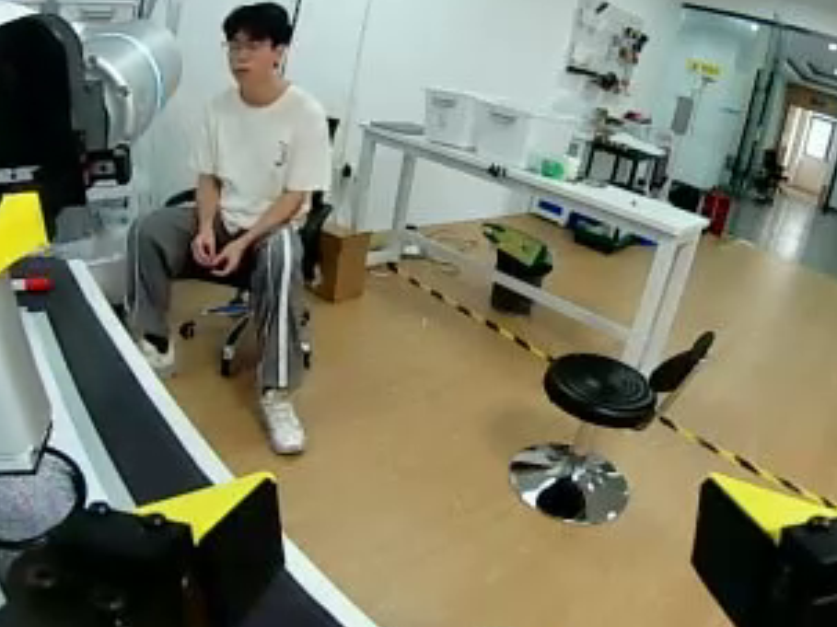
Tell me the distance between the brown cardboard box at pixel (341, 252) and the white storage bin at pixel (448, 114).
77.4 centimeters

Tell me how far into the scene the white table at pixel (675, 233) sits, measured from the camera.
187.0 centimeters

